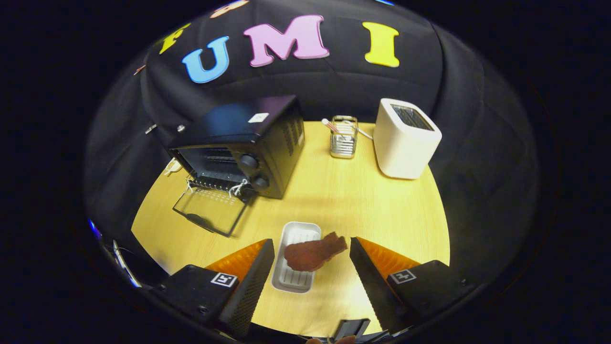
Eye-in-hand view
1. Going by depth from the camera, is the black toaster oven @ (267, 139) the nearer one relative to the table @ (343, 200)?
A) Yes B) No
A
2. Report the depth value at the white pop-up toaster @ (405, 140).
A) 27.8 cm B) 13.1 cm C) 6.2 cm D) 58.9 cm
A
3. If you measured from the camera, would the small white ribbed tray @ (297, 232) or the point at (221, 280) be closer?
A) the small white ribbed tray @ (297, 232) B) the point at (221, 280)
B
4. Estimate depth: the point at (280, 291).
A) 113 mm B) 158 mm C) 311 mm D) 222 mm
D
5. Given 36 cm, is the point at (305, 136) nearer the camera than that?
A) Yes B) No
B
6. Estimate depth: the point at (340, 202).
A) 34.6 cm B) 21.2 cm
A
